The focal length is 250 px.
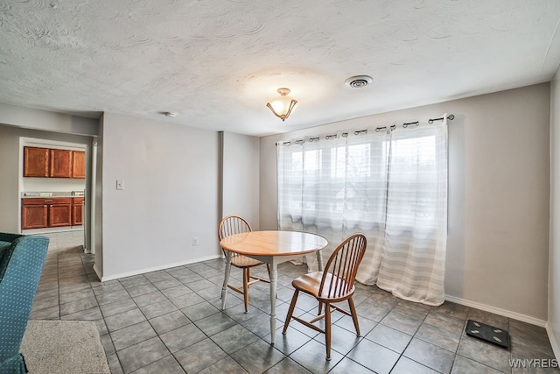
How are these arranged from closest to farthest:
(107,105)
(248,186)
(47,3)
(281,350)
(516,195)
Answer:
(47,3)
(281,350)
(516,195)
(107,105)
(248,186)

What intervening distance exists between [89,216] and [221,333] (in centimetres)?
402

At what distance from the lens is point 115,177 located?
11.0 ft

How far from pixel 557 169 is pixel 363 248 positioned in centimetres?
163

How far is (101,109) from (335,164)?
126 inches

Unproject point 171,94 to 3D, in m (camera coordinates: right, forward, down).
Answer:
(-1.15, 2.62, -0.98)

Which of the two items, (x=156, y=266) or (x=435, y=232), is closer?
(x=435, y=232)

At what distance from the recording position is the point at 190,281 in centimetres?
329

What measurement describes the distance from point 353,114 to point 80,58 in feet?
9.51

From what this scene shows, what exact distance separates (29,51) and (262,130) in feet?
9.84

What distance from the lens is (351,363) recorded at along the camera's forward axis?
1776mm

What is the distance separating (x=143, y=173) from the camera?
3596 mm

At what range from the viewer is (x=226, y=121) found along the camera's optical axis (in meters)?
3.71

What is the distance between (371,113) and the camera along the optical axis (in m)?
3.29

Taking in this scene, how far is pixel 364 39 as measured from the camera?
1.62m

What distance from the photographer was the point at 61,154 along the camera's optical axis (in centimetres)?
633

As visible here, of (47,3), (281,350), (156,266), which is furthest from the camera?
(156,266)

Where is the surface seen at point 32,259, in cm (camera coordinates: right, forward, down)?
(-152, 152, 45)

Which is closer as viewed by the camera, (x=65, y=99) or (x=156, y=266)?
(x=65, y=99)

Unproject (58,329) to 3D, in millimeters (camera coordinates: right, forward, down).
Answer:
(-1932, 2156, 1243)

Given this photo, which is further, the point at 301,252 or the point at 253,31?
the point at 301,252

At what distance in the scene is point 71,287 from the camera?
3059mm

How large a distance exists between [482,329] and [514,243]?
87 centimetres
